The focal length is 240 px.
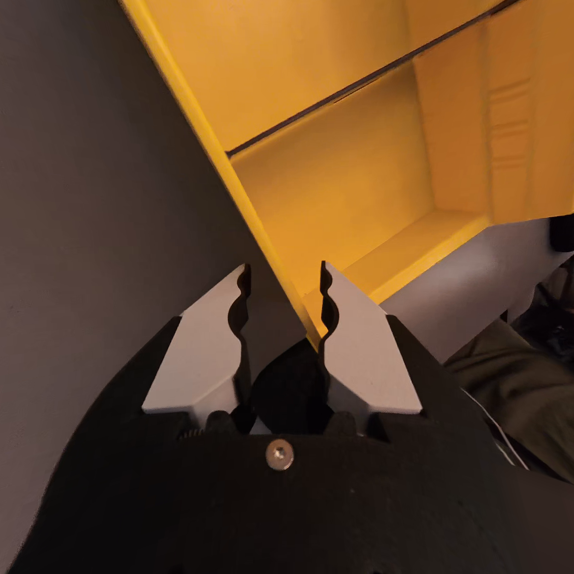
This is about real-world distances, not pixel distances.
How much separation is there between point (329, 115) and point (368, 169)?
0.055 meters

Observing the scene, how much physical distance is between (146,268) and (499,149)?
0.284 meters

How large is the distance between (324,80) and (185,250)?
160 millimetres

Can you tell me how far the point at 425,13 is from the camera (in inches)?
6.84

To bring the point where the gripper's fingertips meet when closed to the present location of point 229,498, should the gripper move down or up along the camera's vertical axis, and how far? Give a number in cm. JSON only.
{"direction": "down", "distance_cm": 5.3}

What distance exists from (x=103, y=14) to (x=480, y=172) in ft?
0.908

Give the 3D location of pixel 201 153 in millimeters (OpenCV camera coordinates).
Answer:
(-59, -92, 165)

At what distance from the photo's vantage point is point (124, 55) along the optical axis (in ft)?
0.446

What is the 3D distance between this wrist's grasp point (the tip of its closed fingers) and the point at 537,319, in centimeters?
245.5

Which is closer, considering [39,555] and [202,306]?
[39,555]

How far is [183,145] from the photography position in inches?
6.29

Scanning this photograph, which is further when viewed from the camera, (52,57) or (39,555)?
(52,57)

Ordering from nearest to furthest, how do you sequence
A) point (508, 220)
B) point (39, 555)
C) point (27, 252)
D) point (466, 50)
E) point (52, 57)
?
point (39, 555)
point (52, 57)
point (27, 252)
point (466, 50)
point (508, 220)

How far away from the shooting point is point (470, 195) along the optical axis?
8.60 inches

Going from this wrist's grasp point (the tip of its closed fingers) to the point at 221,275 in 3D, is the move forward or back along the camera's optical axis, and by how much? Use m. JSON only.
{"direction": "forward", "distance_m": 0.045}

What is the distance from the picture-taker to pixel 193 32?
0.463ft

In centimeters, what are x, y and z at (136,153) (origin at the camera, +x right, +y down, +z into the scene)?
(-9.5, -8.4, 15.2)

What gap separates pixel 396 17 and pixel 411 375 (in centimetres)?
25.3

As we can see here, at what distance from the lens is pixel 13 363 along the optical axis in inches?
6.55

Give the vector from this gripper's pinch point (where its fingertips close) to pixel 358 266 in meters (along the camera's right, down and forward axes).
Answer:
(0.070, -0.005, 0.081)

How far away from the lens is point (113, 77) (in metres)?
0.137

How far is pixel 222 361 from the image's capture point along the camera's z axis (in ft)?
0.245

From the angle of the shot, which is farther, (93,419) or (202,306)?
(202,306)

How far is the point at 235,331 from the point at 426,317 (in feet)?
0.982

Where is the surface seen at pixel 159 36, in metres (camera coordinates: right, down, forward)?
(-0.038, -0.075, 0.072)

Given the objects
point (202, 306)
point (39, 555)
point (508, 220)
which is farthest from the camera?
point (508, 220)

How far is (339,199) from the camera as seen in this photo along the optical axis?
0.691 ft
